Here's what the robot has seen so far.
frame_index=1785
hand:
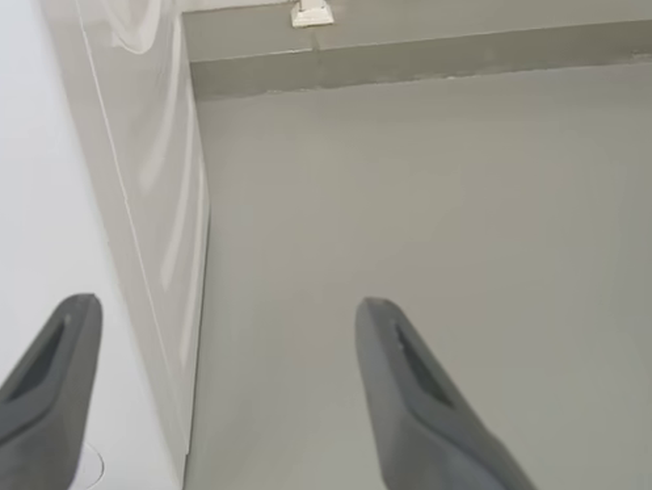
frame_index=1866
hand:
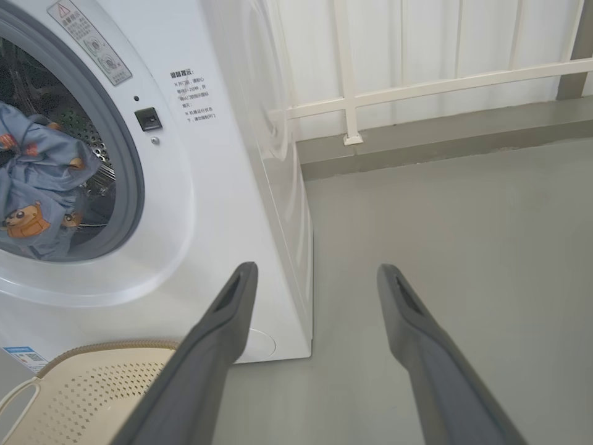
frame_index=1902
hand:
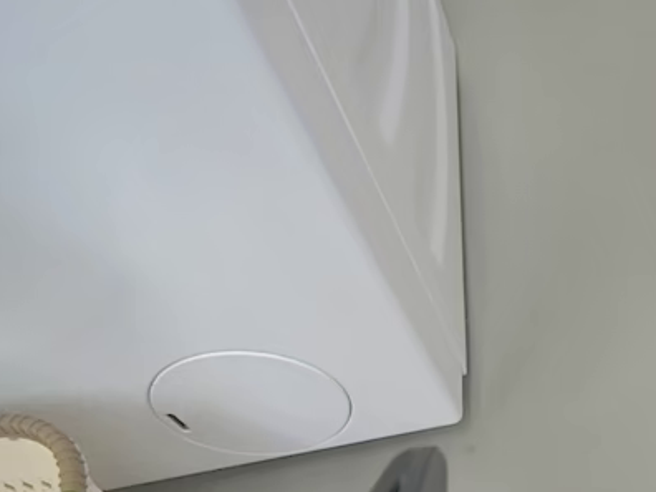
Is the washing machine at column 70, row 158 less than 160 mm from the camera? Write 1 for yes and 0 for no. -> 0
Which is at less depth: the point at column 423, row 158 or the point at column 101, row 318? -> Comparing the point at column 423, row 158 and the point at column 101, row 318, the smaller distance from the camera belongs to the point at column 101, row 318.
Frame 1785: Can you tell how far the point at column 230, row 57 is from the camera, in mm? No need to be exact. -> The z-distance from the camera to the point at column 230, row 57 is 985 mm.
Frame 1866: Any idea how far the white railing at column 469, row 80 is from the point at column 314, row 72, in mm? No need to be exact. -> The segment joining the white railing at column 469, row 80 and the point at column 314, row 72 has a length of 504 mm.
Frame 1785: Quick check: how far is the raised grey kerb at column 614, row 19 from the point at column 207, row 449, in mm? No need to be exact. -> Going straight from the raised grey kerb at column 614, row 19 to the point at column 207, row 449 covers 867 mm.
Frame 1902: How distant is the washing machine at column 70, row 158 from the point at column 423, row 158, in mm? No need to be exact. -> The distance from the point at column 423, row 158 to the washing machine at column 70, row 158 is 225 mm.
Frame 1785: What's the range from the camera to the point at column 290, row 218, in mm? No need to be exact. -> The depth of the point at column 290, row 218 is 796 mm.
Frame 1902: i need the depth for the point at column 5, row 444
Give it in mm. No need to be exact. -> From the lens, the point at column 5, row 444 is about 476 mm away.
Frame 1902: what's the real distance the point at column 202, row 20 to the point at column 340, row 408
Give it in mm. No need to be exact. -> The point at column 340, row 408 lies at a distance from the point at column 202, row 20 of about 250 mm.
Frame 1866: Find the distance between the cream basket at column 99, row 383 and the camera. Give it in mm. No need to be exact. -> The cream basket at column 99, row 383 has a depth from the camera of 545 mm.
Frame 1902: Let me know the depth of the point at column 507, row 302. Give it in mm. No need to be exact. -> The camera sees the point at column 507, row 302 at a depth of 560 mm.
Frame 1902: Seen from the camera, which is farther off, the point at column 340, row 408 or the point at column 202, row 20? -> Of the point at column 340, row 408 and the point at column 202, row 20, the more distant from the viewpoint is the point at column 340, row 408.
